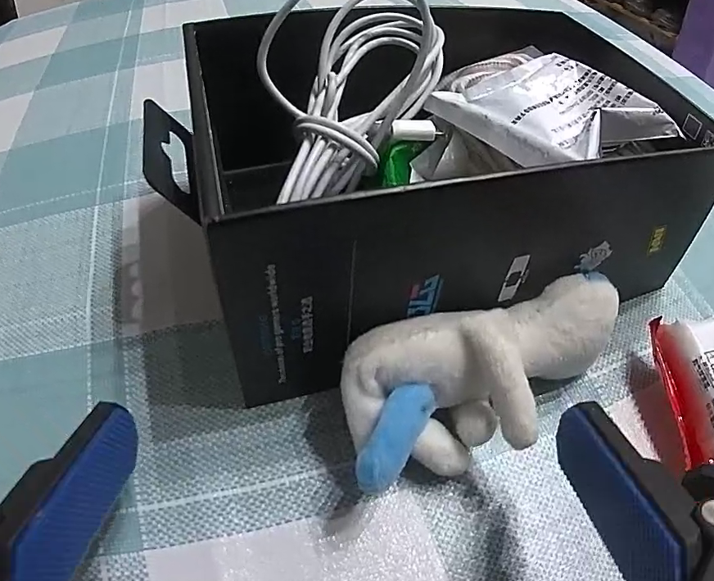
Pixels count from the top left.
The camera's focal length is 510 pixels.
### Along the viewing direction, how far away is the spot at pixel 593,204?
12.6 cm

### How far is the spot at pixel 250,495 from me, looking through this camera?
12.9 cm

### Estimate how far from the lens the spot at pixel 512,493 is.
13.3 cm

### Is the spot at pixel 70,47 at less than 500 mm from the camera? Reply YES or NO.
YES

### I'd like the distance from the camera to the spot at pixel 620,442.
9.1 cm

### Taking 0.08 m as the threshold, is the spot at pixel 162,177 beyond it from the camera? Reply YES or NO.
YES

